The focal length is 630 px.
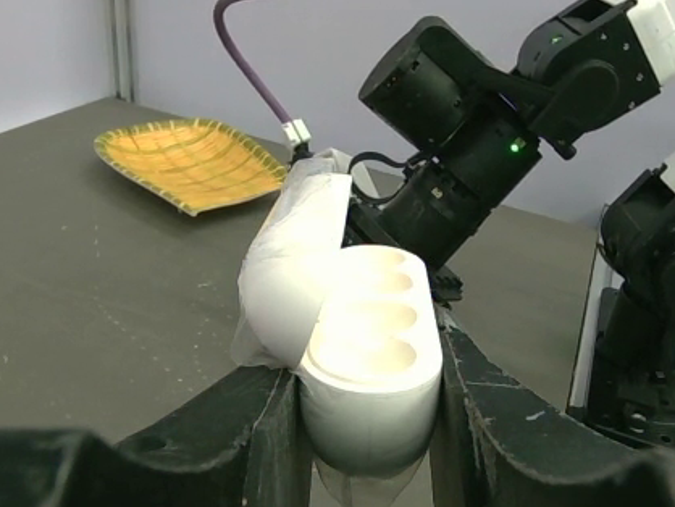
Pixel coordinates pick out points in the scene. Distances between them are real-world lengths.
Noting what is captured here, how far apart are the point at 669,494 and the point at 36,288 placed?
0.560 metres

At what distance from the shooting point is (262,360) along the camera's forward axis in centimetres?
10.9

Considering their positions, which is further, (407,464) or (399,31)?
(399,31)

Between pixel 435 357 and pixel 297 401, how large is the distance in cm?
2.4

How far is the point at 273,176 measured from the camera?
691mm

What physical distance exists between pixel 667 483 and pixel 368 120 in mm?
836

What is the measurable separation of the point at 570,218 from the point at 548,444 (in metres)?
0.782

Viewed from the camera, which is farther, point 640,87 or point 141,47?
point 141,47

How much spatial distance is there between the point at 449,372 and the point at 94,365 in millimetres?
405

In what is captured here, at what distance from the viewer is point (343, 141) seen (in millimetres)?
878

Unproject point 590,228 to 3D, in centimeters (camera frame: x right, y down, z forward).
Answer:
(29.4, -2.9, 71.8)

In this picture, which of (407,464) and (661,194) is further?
(661,194)

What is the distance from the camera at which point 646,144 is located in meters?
0.722

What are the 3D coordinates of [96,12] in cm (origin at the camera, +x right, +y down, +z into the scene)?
(-34.6, -34.6, 90.9)

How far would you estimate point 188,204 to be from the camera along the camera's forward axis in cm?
61.5

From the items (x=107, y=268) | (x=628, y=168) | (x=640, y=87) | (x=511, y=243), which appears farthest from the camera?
(x=628, y=168)

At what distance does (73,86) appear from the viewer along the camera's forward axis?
0.910 metres

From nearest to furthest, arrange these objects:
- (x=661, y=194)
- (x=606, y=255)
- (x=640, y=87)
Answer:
(x=640, y=87) → (x=661, y=194) → (x=606, y=255)

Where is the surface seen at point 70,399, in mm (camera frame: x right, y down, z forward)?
(-176, 97, 425)

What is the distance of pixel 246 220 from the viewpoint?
657mm

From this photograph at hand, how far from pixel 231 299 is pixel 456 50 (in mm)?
282

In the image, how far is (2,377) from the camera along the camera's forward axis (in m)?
0.437

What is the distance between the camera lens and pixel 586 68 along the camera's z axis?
348 millimetres
